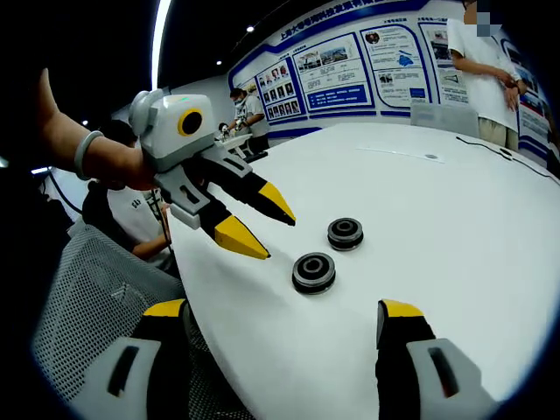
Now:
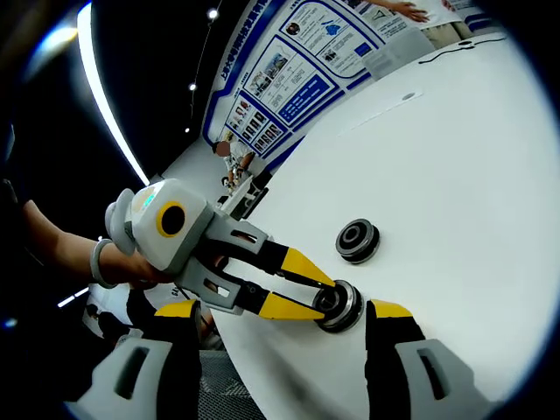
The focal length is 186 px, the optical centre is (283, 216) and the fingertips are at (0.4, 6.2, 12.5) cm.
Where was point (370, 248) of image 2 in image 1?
[353, 244]
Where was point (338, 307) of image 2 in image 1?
[318, 273]
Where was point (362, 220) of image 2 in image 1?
[356, 221]
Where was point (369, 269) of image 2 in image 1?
[346, 257]
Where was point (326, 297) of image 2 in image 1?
[312, 261]
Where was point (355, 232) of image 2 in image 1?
[348, 226]
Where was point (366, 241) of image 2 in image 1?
[353, 237]
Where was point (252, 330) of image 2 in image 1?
[210, 258]
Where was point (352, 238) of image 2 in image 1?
[344, 229]
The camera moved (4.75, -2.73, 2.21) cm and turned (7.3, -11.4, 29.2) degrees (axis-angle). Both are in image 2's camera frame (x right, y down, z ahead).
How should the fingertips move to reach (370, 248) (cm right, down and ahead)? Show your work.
Match in image 1: (353, 244)
Lens distortion: small
Without the rotation = (353, 244) rotated by (-7.3, 11.4, -29.2) degrees = (411, 219)
Shift in x = 411 − 370 = 41 px
Pixels from centre = 411 − 283 = 128 px
Depth = (focal length × move right − pixels from centre × move ahead) ÷ shift = (186 × 4.75 − 128 × 2.21) ÷ 41 = (883.5 − 282.88) ÷ 41 = 600.62 ÷ 41 = 14.6 cm
Right of the camera ≈ 7.5 cm
Down from the camera ≈ 2.8 cm
Offset = (right, down, depth) − fingertips = (7.5, 2.8, 14.6) − (0.4, 6.2, 12.5) = (7.1, -3.4, 2.1) cm
Between the fingers? no
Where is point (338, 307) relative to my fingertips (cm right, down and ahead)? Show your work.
Match in image 1: (318, 273)
Lens distortion: large, but it has little effect on this depth
Without the rotation = (318, 273) rotated by (-7.3, 11.4, -29.2) degrees = (393, 267)
Shift in x = 393 − 338 = 55 px
Pixels from centre = 393 − 283 = 110 px
Depth = (focal length × move right − pixels from centre × move ahead) ÷ shift = (186 × 4.75 − 110 × 2.21) ÷ 55 = (883.5 − 243.1) ÷ 55 = 640.4 ÷ 55 = 11.6 cm
Right of the camera ≈ 4.0 cm
Down from the camera ≈ 6.4 cm
Offset = (right, down, depth) − fingertips = (4.0, 6.4, 11.6) − (0.4, 6.2, 12.5) = (3.6, 0.2, -0.9) cm
Between the fingers? maybe
